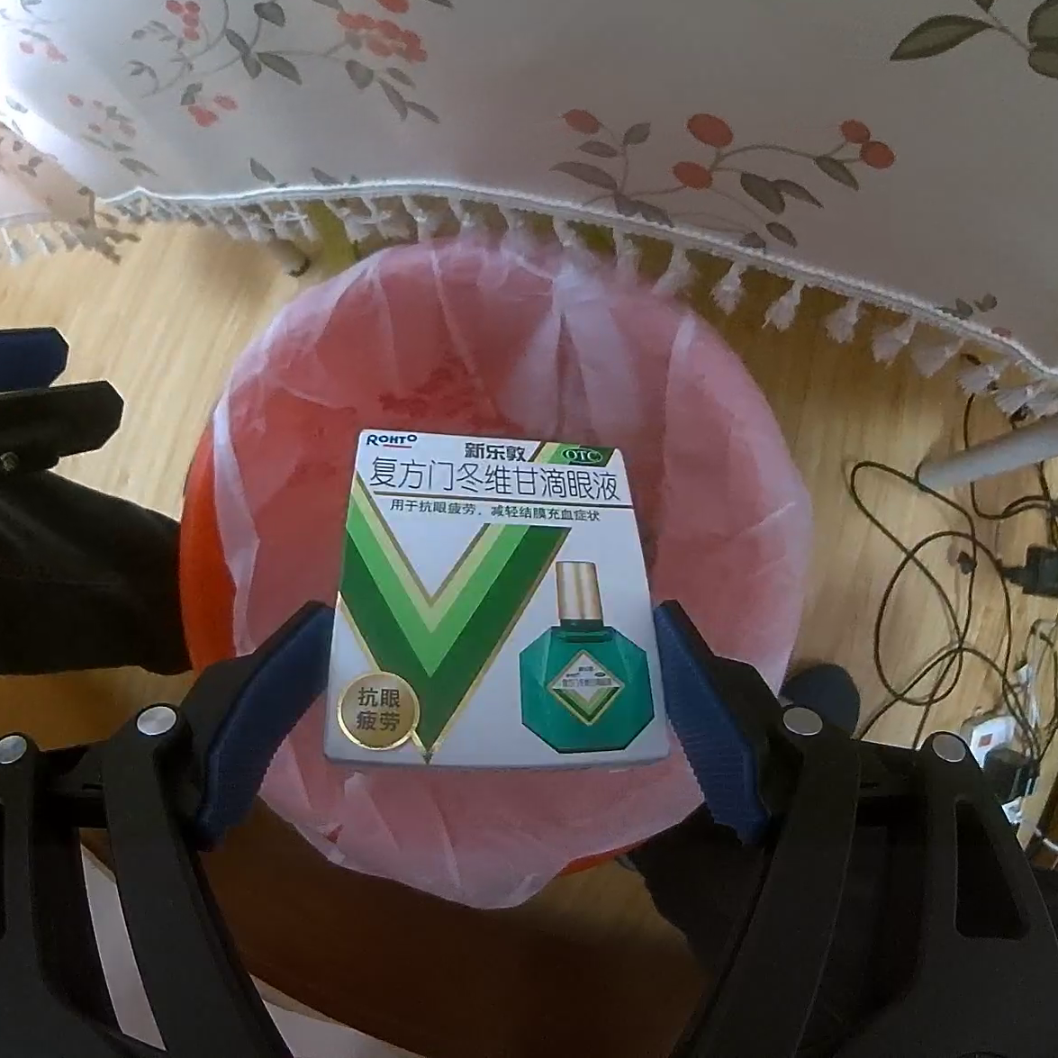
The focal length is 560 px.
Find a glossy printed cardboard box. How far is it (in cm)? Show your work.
Position in the image: (495, 600)
Opposite edges: (336, 596), (653, 609)
Span in pixels = sqrt((653 - 336)^2 + (609 - 596)^2) = 317 px
Actual span: about 6.7 cm
Distance from the camera = focal length * actual span / span in pixels = 560 * 6.7 / 317 = 11.8 cm
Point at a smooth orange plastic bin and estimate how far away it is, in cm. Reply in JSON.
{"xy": [205, 537], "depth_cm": 26.0}
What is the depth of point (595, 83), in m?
0.112
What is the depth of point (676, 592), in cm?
33.5
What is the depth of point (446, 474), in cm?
12.9
